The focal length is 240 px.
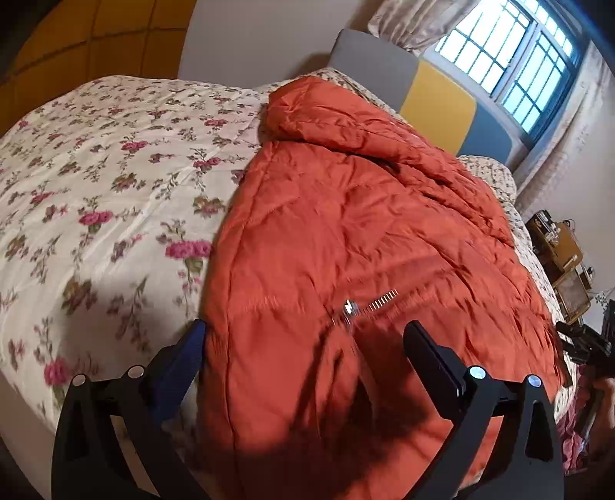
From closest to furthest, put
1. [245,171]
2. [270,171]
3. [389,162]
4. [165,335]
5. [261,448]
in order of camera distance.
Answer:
[261,448], [165,335], [270,171], [245,171], [389,162]

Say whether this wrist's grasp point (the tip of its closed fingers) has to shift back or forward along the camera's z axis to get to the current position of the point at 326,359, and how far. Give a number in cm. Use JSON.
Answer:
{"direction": "back", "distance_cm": 2.6}

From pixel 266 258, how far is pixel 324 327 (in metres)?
0.047

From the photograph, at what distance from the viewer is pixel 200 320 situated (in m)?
0.101

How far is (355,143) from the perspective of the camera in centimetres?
22.9

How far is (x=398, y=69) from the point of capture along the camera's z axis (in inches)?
29.51

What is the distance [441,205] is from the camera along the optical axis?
0.275m

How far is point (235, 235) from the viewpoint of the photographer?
13.4cm

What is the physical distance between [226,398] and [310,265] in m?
0.084

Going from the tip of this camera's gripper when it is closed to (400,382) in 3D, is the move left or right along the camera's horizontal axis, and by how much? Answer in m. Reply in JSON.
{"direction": "right", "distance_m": 0.047}

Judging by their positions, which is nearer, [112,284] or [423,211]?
[112,284]

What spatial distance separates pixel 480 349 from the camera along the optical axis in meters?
0.121

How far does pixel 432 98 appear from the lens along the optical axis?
2.638ft

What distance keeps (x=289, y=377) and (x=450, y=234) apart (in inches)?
8.44

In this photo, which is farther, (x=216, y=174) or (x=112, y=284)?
(x=216, y=174)

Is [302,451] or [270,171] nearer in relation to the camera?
[302,451]

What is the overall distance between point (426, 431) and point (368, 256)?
0.120 meters

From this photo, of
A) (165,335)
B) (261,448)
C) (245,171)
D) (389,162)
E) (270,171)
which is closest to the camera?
(261,448)

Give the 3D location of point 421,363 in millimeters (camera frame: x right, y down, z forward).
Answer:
(51, 47, 89)

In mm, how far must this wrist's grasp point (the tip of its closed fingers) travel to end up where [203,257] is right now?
74

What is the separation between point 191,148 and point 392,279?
0.748 ft

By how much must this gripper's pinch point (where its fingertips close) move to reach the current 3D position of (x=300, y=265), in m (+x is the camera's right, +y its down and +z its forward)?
(-0.004, -0.031, 0.002)

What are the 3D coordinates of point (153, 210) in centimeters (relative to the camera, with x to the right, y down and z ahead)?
(-11.3, -3.5, 14.8)

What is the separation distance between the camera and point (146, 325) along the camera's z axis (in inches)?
3.91

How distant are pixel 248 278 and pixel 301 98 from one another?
0.246 meters

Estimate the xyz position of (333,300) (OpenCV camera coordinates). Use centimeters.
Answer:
(1.5, 2.4, 13.3)

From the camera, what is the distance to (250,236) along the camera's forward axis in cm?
13.2
